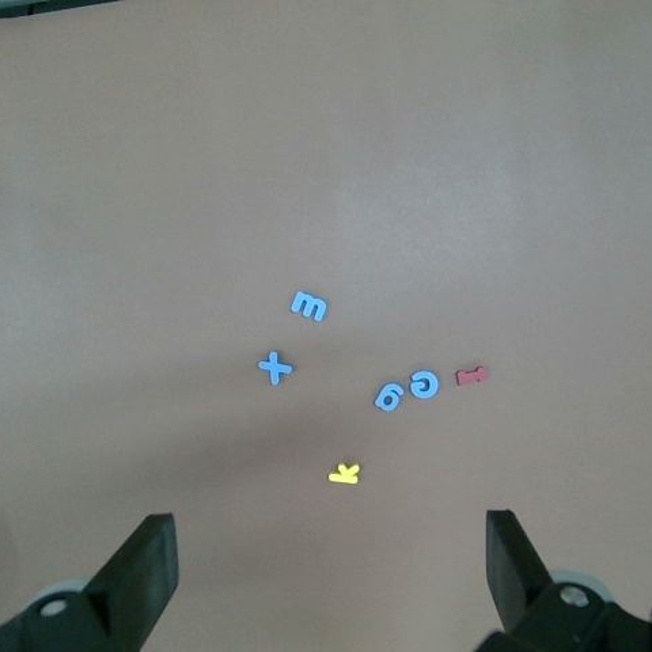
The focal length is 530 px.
Prompt: What's the along-axis gap between the gripper tips and the blue letter at (425,383)?
Response: Roughly 43.5 cm ahead of the tips.

Prompt: Check whether the end effector's approach axis comes within 4.8 cm of the blue letter at (425,383). Return a boolean.
Response: false

